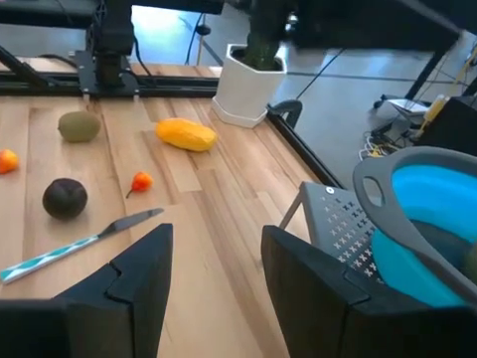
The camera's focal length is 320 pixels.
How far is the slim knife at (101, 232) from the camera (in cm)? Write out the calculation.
Real span ~ 22.3 cm
Edges: (0, 279), (157, 207)
Span in the image = sqrt((157 - 0)**2 + (279 - 207)**2) = 173 px
Depth = focal length * real span / span in the image = 320 * 22.3 / 173 = 41.2 cm
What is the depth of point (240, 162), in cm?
63.5
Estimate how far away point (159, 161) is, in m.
0.59
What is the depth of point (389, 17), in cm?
17.2
